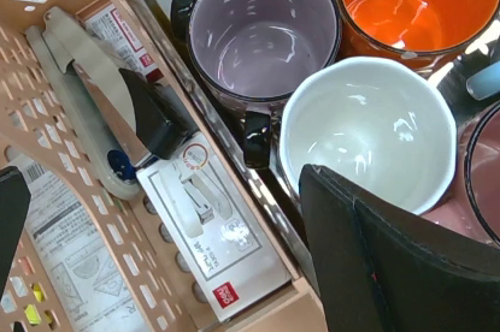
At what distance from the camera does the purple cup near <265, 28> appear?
347 mm.
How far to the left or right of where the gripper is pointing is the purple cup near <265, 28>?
Right: 68 mm.
